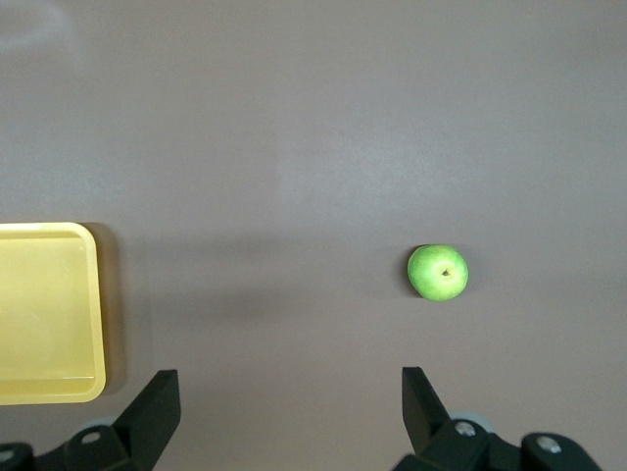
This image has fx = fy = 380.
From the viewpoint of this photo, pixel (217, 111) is 54.3 cm away.
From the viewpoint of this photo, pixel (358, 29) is 53.2 cm away.
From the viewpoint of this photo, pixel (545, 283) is 56.7 cm away.
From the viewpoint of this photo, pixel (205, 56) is 53.5 cm away.
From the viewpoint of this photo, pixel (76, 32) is 53.2 cm away.
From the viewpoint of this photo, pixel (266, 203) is 55.6 cm away.
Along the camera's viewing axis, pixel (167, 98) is 54.1 cm out.
